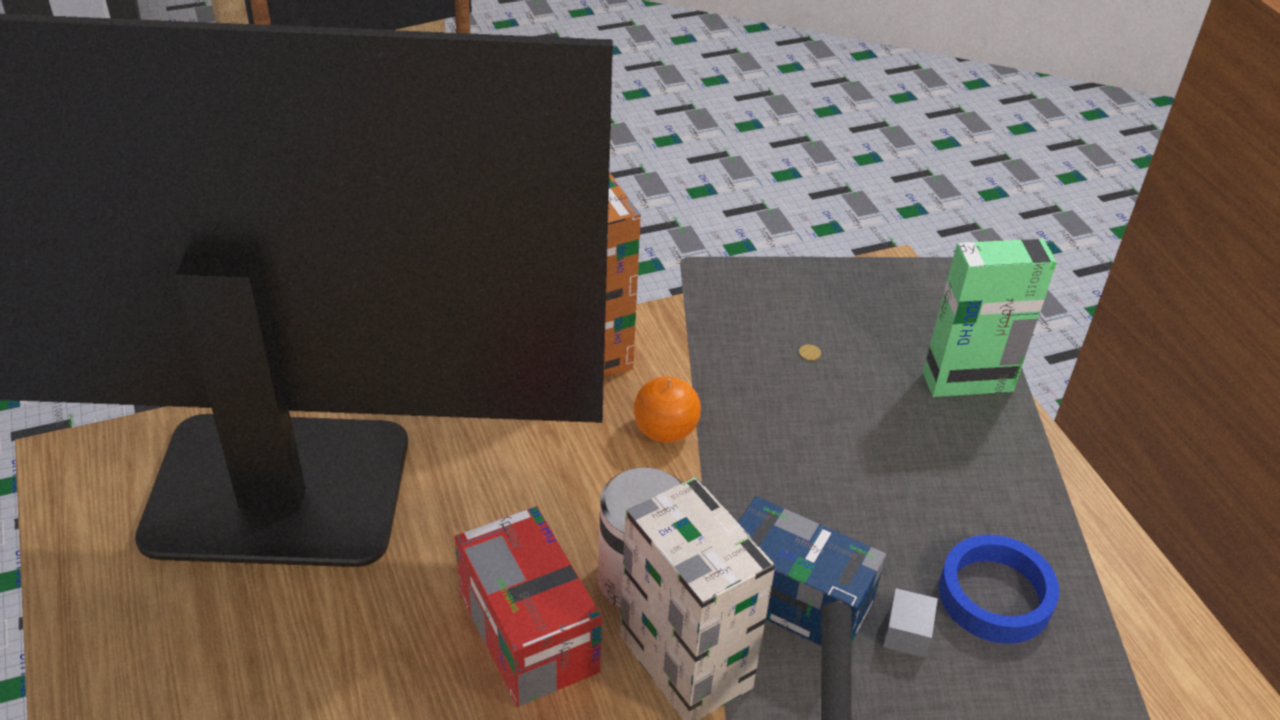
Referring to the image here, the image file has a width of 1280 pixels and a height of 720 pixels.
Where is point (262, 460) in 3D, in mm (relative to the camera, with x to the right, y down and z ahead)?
(-323, 86, 1114)

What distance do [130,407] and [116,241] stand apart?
1669 mm

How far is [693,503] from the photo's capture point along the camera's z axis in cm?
98.1

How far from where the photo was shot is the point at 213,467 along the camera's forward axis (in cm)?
119.1

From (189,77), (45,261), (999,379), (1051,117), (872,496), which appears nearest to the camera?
(189,77)

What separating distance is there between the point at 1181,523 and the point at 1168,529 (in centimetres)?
3.0

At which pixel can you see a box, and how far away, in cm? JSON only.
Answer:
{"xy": [693, 598], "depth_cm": 92.6}

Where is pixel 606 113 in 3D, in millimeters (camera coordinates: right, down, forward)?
(-23, -170, 900)

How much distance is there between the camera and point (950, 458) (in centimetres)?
124.8

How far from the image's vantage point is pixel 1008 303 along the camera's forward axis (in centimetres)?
122.9

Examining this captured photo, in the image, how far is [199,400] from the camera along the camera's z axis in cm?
110.2

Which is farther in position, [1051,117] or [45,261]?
[1051,117]

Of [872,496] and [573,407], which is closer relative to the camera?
[573,407]

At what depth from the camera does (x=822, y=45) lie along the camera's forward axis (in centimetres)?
363.5

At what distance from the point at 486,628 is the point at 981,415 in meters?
0.546

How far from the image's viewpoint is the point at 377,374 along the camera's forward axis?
1078mm

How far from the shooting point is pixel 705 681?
99.7cm

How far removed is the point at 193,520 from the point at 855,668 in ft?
1.924
